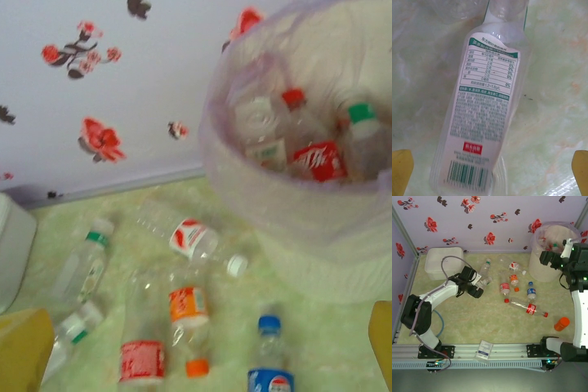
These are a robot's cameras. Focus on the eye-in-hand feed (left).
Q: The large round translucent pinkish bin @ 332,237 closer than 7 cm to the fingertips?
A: Nope
